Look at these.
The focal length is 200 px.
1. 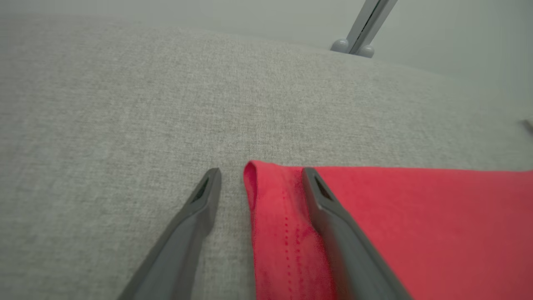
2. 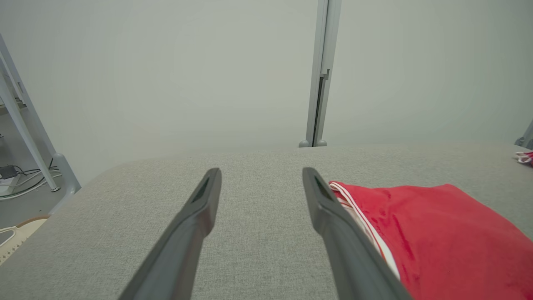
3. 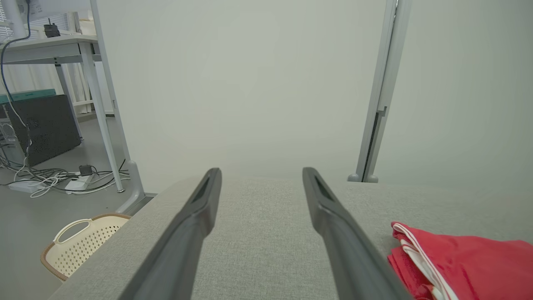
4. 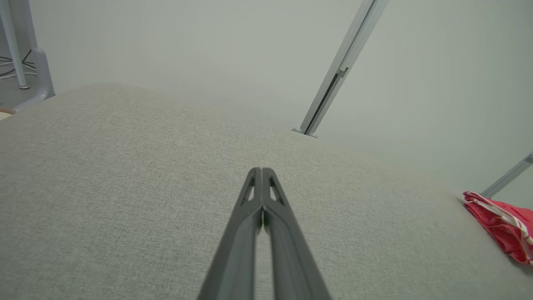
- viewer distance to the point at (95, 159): 22.9cm
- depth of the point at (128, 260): 16.4cm
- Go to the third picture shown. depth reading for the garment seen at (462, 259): 23.1cm
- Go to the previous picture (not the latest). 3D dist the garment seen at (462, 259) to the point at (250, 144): 68.1cm
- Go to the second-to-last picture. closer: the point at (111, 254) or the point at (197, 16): The point at (111, 254)
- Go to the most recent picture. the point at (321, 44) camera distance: 65.4cm
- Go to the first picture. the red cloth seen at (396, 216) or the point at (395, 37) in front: The red cloth seen at (396, 216)
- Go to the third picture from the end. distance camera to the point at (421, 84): 74.1cm
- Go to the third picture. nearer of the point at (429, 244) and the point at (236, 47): The point at (429, 244)
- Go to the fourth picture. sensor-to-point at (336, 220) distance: 27.3cm
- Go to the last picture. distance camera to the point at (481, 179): 95.9cm
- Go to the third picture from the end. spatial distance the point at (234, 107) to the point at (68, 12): 55.7cm
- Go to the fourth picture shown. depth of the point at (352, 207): 30.8cm
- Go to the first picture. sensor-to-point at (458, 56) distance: 53.0cm
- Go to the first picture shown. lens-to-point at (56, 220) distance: 7.6cm
